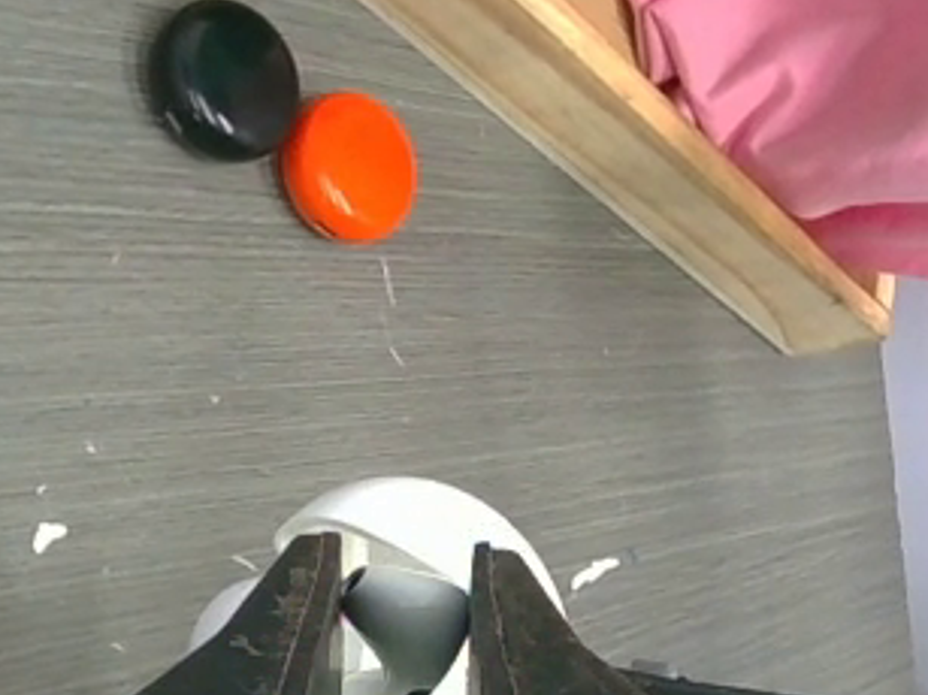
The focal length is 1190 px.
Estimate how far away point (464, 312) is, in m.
0.437
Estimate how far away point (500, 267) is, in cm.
45.3
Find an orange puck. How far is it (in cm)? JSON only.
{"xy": [346, 161], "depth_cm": 37.8}
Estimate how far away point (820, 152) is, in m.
0.486
